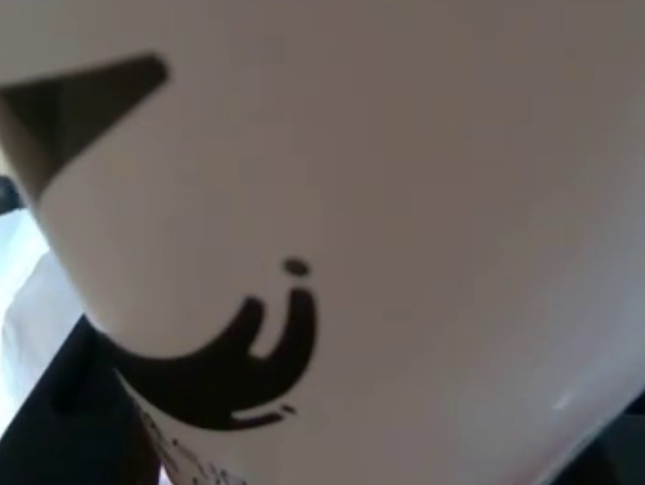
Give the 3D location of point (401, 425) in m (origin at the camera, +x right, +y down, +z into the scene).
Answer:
(0.008, 0.018, 0.061)

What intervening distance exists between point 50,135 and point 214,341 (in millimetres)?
23

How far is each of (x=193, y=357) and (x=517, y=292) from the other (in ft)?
0.099

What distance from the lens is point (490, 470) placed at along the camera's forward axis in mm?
67

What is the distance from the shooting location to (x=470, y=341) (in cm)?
5.4

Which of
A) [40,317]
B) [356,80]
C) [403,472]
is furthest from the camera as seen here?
[40,317]

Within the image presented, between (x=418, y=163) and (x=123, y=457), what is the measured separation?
0.172ft

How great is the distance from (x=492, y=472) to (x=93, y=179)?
5.1cm

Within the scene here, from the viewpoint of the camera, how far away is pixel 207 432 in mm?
66

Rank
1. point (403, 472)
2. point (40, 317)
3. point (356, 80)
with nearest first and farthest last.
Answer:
point (356, 80) < point (403, 472) < point (40, 317)

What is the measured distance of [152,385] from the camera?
0.066 m

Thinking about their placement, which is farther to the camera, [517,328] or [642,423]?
[642,423]

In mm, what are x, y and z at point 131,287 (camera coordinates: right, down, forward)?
(-18, 4, 56)

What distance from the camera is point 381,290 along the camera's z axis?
0.051m

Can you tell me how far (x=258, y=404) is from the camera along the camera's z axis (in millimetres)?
61

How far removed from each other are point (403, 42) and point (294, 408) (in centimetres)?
3.6

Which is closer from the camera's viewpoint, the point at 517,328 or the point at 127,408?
the point at 517,328

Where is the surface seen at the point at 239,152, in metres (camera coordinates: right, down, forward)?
(-0.006, -0.007, 0.045)

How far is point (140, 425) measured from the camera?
0.080 m

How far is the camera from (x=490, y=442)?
63 millimetres

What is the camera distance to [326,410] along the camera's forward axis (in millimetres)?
60

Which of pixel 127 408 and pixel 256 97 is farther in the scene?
pixel 127 408

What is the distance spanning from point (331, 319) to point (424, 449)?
0.020 m
